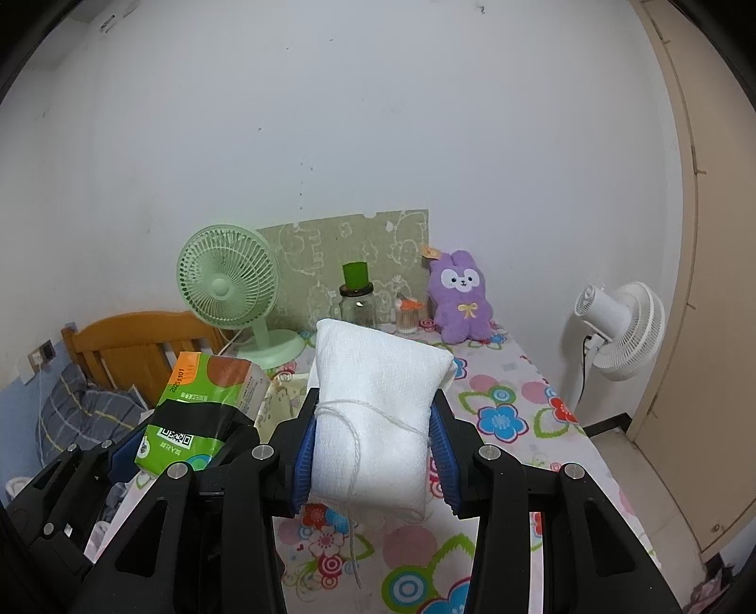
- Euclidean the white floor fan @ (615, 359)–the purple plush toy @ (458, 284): 0.481 m.
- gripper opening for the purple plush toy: 0.116 m.
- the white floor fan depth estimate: 0.565 m.
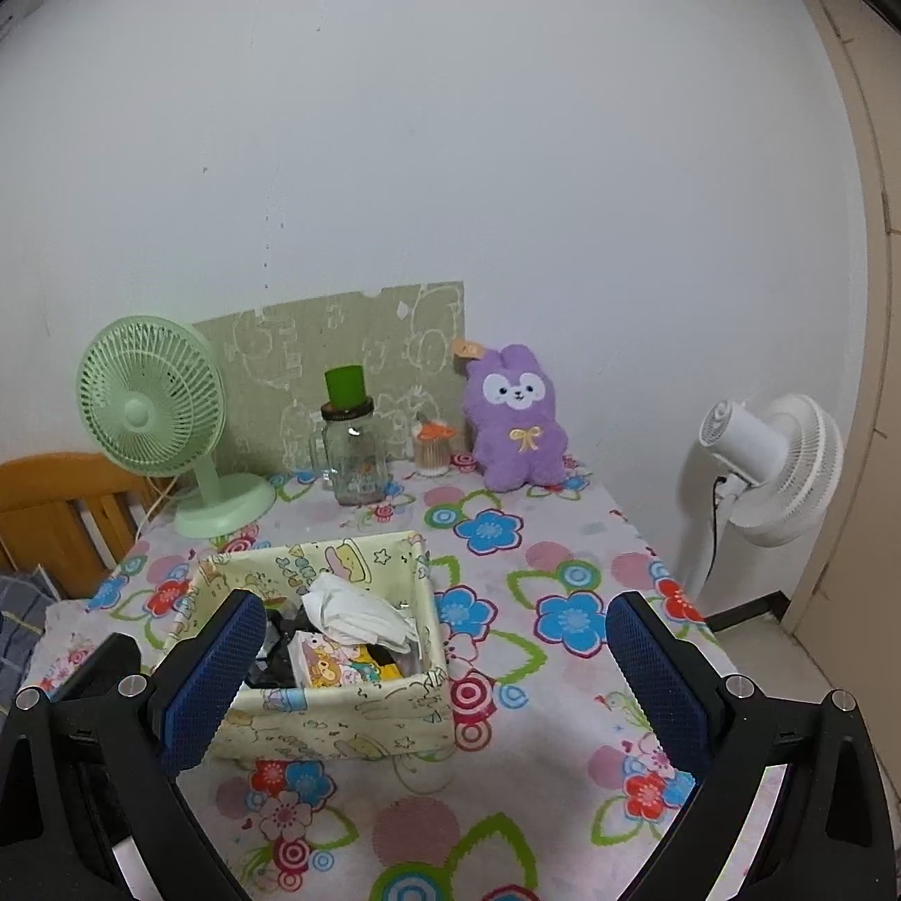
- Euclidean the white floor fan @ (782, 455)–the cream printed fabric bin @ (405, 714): 0.704 m.
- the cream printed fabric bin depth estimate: 0.231 m.
